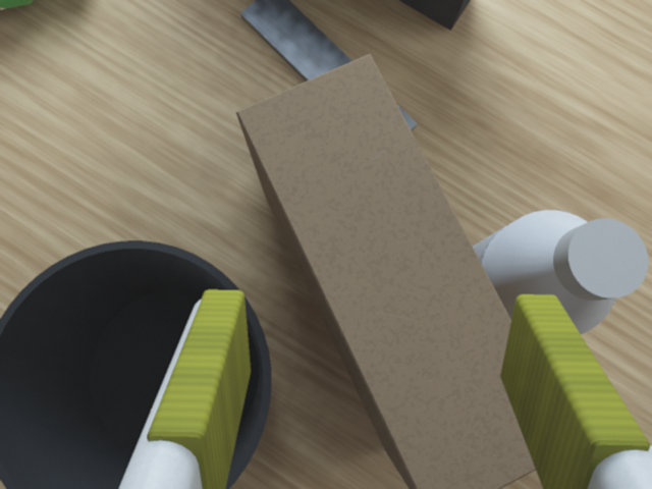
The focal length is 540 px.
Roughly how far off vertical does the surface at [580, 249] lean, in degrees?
90 deg
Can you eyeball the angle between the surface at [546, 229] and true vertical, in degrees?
29 deg
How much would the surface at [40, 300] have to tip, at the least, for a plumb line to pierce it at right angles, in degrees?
85 deg
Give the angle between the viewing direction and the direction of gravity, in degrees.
10 deg
